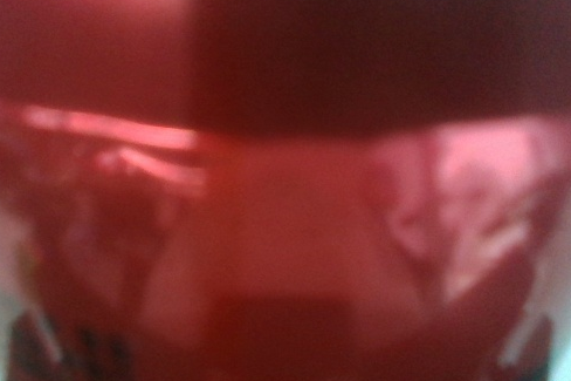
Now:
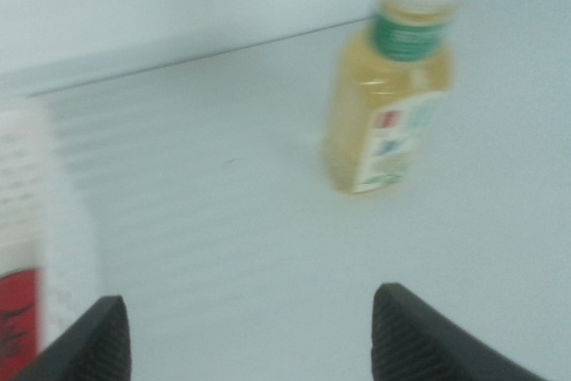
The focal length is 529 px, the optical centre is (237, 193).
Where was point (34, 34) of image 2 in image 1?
out of view
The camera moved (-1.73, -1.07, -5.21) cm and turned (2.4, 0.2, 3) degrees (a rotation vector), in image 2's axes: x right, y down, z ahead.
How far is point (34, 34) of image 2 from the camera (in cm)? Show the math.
Same point in image 1: out of view, so can't triangulate
Estimated depth ≈ 43.6 cm
